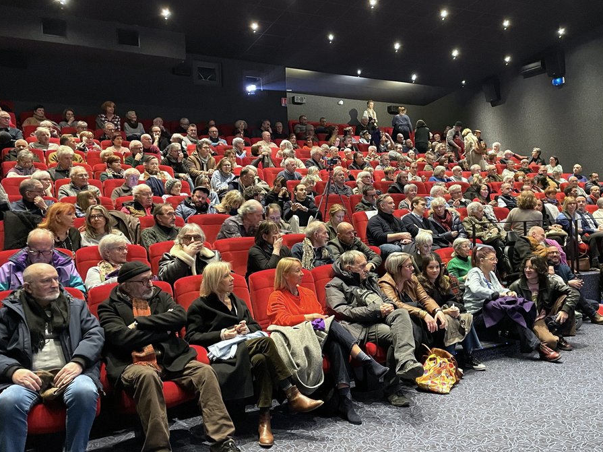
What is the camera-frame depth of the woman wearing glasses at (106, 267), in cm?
291.8
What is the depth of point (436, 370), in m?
3.033
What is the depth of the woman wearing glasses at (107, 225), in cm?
333.2
